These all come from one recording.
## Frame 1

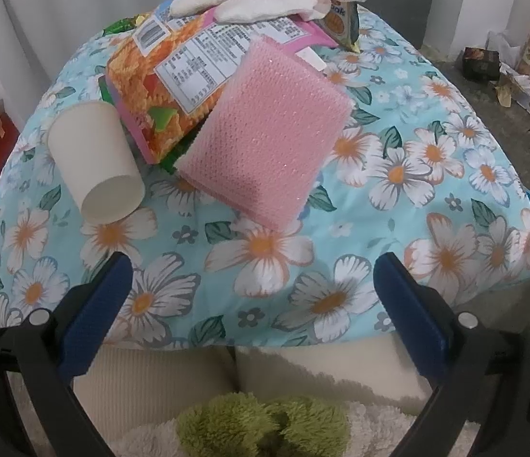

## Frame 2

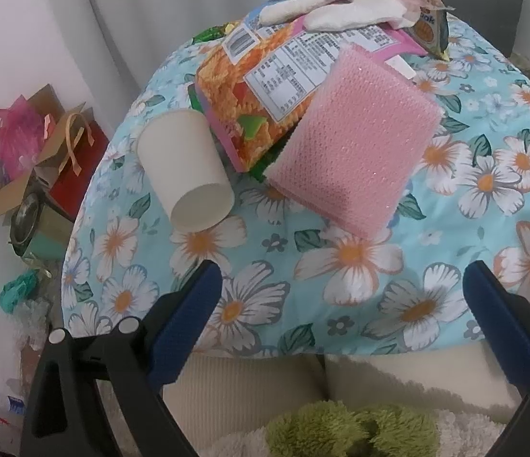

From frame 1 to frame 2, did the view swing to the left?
Yes
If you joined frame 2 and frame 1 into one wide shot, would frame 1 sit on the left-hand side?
No
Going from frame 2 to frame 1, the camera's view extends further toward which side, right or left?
Right
